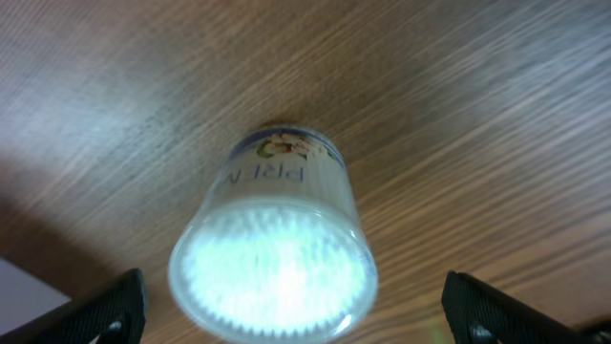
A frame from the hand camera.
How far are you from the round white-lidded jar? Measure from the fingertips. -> 2.1 centimeters
